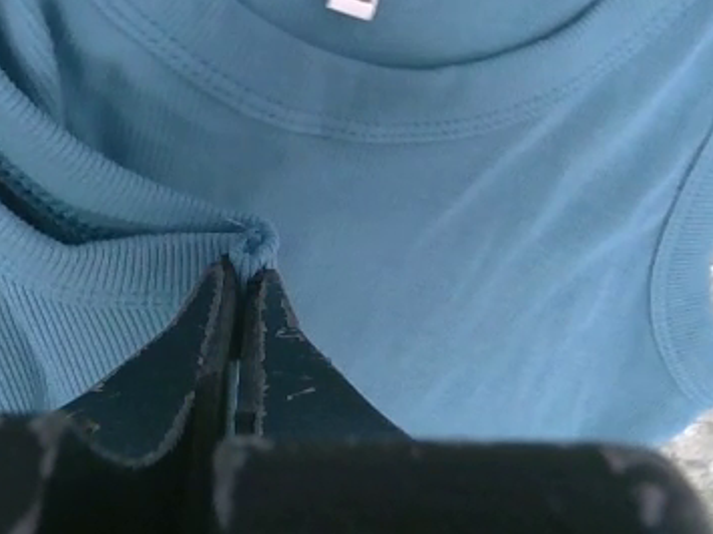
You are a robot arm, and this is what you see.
The point at (x=639, y=306) has a depth from the camera of 26.5 cm.
The estimated depth of the point at (x=97, y=400) from the camera is 8.3 cm.
Looking through the camera, the point at (x=424, y=249) is about 21.7 cm away.
Straight-line distance, the point at (x=97, y=400) to the point at (x=649, y=330): 22.6 cm.
Along the camera's viewing axis, the point at (x=533, y=91) is 19.6 cm out.
